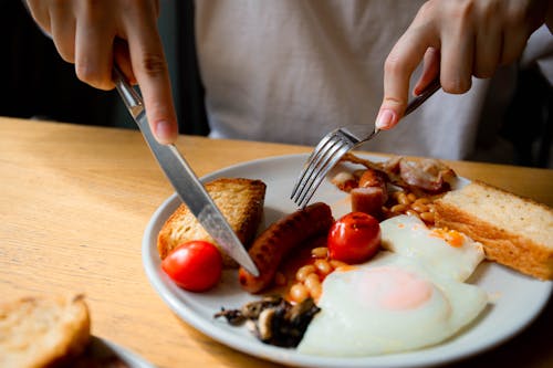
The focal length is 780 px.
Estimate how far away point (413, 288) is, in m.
0.41
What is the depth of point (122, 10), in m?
0.45
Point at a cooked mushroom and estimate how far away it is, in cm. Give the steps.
Position in the image: (274, 319)
Endpoints: (215, 316), (310, 322)
Span in pixels = √((310 - 215)² + (322 - 316)²) = 95 px
Real span ≈ 4.9 cm
Depth = focal length · real span / span in pixels = 780 · 4.9 / 95 = 40.2 cm
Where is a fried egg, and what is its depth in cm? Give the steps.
Position in the image: (397, 296)
Endpoints: (298, 347), (479, 259)
Span in pixels = √((479 - 298)² + (347 - 259)²) = 201 px
Real span ≈ 10.6 cm
Depth = focal length · real span / span in pixels = 780 · 10.6 / 201 = 41.1 cm
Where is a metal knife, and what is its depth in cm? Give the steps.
Position in the image: (184, 179)
Endpoints: (113, 71), (252, 274)
Span in pixels = √((252 - 113)² + (274 - 71)²) = 246 px
Real span ≈ 13.8 cm
Depth = focal length · real span / span in pixels = 780 · 13.8 / 246 = 43.8 cm
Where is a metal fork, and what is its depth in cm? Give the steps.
Position in the image: (340, 149)
Endpoints: (290, 196), (438, 79)
Span in pixels = √((438 - 290)² + (196 - 79)²) = 189 px
Real span ≈ 12.6 cm
Depth = focal length · real span / span in pixels = 780 · 12.6 / 189 = 52.0 cm
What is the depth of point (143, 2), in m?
0.45
